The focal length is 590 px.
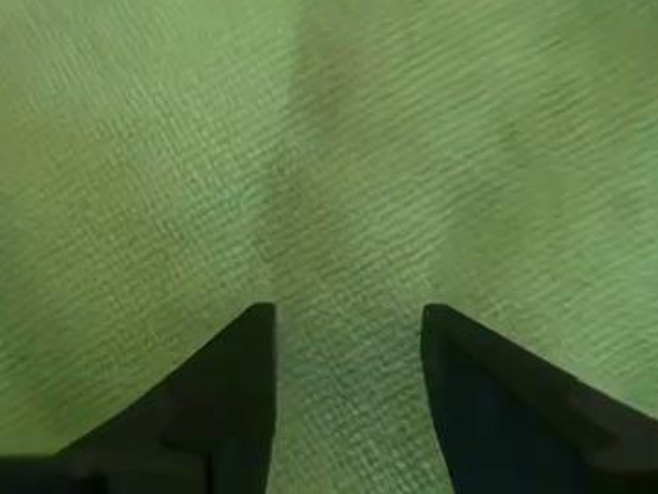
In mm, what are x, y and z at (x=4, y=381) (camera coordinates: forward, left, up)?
(115, 64, -27)

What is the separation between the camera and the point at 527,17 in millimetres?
121

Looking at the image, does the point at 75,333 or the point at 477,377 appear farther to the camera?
the point at 75,333

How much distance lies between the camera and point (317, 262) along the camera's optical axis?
11.8 cm

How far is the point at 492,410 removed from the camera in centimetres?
7.8

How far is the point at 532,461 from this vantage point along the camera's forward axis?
6.9cm

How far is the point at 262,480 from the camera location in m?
0.089

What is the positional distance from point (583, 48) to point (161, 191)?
9.0cm

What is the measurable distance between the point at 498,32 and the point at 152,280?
85 millimetres

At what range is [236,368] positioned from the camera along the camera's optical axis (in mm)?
77

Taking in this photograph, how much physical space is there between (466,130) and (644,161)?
3.6 cm

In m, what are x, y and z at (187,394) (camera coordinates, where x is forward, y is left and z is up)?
(0.069, 0.017, -0.017)

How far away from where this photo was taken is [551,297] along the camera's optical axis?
11.9 cm

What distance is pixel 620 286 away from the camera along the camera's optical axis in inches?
4.72

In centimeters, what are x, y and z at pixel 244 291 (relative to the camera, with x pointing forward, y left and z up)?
(11.7, 1.7, -0.9)

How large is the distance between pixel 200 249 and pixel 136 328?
0.065 feet

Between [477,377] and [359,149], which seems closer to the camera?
[477,377]

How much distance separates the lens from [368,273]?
118 mm

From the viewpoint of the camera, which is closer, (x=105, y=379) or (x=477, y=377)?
(x=477, y=377)

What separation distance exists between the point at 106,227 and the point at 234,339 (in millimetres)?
46

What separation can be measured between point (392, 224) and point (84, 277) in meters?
0.062
